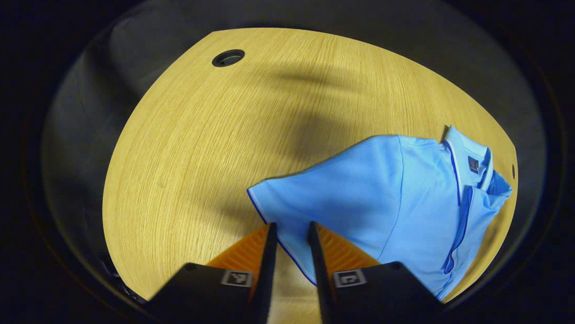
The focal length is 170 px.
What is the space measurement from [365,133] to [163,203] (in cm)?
25.1

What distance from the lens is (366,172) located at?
0.498 ft

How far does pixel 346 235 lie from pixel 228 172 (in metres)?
0.134

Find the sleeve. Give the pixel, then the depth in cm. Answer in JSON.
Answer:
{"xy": [319, 199], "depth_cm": 14.8}

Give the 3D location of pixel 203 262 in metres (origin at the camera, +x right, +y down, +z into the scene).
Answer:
(-0.093, 0.123, 0.133)

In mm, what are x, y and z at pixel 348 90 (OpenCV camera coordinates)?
(78, -105, 185)

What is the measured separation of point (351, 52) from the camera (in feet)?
0.687

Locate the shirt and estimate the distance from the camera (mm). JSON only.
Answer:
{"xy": [418, 199], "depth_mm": 140}

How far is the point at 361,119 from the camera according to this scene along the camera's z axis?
0.565ft

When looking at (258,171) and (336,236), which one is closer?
(336,236)

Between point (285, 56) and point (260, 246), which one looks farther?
point (285, 56)

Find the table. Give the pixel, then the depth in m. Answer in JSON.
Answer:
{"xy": [194, 142], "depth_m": 0.173}

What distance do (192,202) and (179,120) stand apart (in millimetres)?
124

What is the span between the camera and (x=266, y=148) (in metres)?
0.166

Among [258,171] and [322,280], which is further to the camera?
[258,171]

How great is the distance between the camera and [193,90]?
0.196 meters

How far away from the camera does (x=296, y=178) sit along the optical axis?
15.4cm

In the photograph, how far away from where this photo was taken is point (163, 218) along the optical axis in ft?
0.481

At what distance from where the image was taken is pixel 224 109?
0.182m

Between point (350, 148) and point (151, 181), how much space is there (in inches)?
9.69
